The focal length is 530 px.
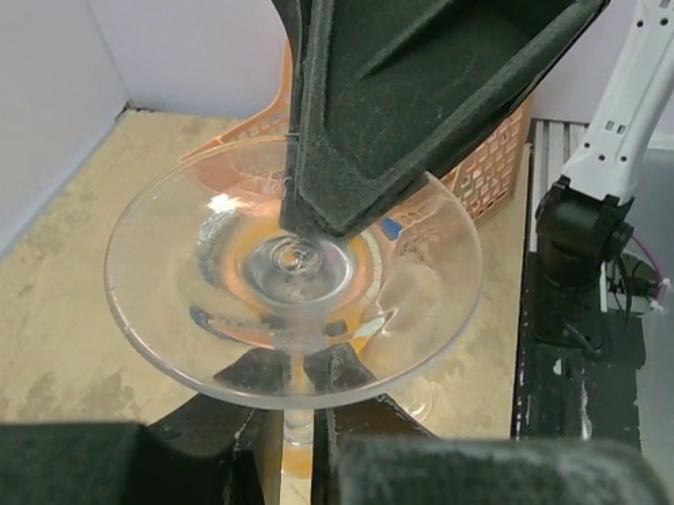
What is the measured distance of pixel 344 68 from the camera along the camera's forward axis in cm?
10.6

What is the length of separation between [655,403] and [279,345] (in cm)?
56.1

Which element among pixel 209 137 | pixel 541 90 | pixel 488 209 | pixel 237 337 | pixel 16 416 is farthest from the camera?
pixel 209 137

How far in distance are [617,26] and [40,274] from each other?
841 millimetres

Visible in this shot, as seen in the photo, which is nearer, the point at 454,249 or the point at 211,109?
the point at 454,249

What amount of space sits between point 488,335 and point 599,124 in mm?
249

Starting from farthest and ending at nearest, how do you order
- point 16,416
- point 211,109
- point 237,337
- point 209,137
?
point 211,109 > point 209,137 > point 16,416 > point 237,337

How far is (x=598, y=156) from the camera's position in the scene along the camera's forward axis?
49.5 centimetres

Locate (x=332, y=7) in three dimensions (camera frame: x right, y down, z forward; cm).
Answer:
(-0.1, -5.1, 10.8)

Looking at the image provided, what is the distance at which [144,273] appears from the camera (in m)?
0.09

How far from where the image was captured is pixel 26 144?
79.7 centimetres

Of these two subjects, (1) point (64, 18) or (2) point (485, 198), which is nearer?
(2) point (485, 198)

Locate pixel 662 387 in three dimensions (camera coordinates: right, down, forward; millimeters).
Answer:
(326, 136, 528)

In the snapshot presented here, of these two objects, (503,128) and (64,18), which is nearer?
(503,128)

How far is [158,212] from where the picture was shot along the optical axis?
9.9 cm

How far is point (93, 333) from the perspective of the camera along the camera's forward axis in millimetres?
648

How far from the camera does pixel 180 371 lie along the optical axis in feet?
0.24

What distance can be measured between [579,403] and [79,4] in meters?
0.93

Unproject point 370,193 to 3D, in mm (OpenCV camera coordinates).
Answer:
(6, -11, 97)

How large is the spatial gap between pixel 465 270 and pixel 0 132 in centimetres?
85.0

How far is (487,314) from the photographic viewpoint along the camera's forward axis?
0.61 metres

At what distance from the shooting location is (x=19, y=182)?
79.3 centimetres

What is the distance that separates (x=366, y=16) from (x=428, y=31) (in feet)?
0.04
